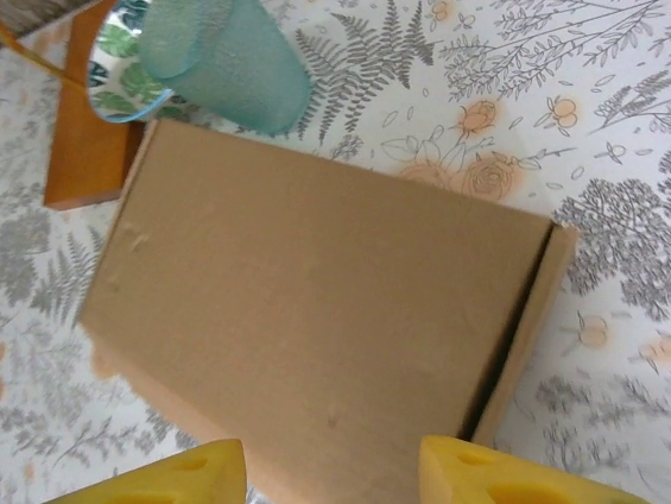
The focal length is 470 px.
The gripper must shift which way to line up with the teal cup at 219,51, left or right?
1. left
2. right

1. left

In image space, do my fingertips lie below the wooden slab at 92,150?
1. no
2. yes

2. yes

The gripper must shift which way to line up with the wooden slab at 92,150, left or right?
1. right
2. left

2. left

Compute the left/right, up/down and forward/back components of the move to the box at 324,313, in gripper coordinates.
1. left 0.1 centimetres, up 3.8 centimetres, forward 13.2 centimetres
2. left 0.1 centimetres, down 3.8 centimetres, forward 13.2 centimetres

2. left 0.1 centimetres, down 3.8 centimetres, forward 13.2 centimetres

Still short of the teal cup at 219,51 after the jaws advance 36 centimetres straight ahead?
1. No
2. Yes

1. No

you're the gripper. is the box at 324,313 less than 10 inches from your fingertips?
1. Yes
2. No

1. Yes

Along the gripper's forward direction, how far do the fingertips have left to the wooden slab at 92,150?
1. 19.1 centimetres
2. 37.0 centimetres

2. 37.0 centimetres

